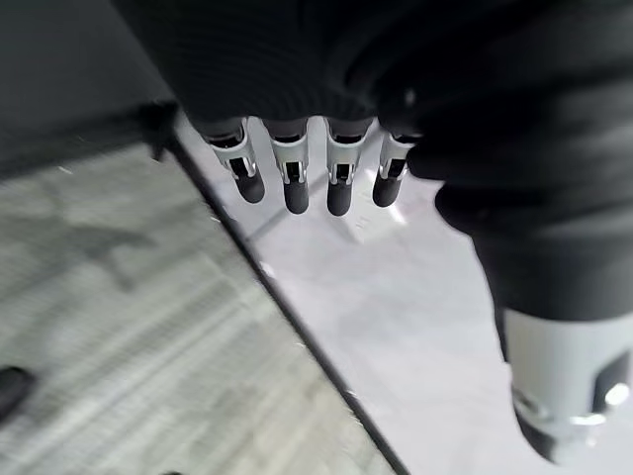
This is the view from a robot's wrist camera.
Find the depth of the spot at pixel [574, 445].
roughly 8.8 centimeters

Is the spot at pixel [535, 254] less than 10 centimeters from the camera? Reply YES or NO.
YES

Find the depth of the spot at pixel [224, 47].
roughly 6.4 centimeters

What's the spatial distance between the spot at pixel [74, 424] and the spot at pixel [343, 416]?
roughly 54.0 centimeters

